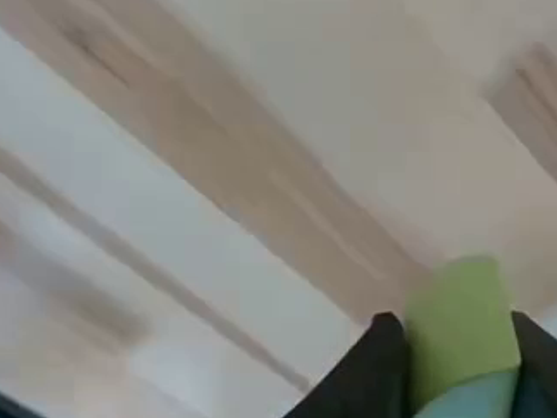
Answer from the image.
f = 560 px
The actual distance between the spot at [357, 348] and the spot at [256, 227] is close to 114 mm.
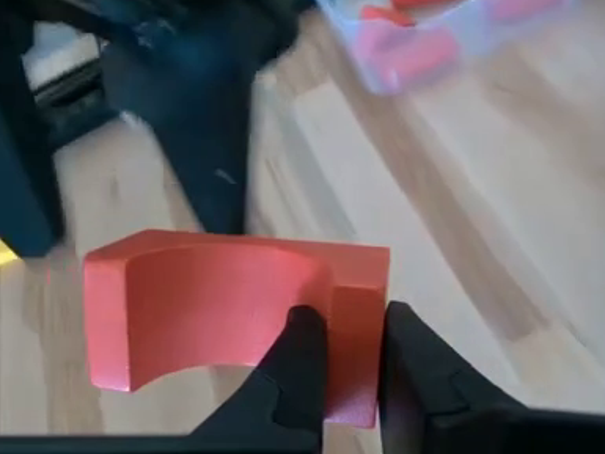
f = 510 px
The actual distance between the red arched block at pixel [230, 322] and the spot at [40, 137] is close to 57 mm.
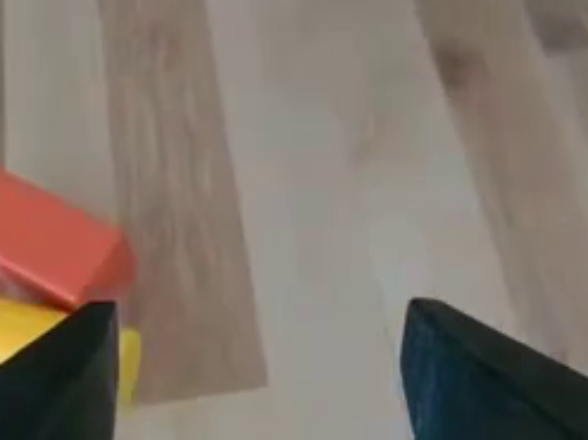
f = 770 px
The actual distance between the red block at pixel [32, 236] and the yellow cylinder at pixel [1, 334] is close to 34 mm.
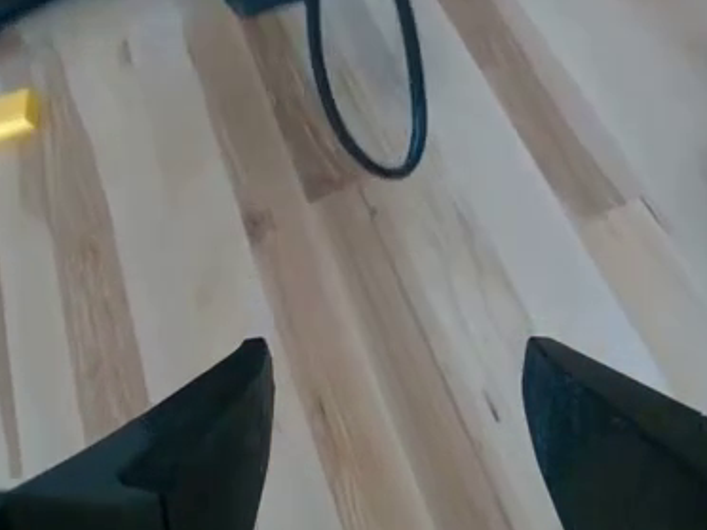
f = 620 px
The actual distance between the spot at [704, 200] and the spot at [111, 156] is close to 381 mm.
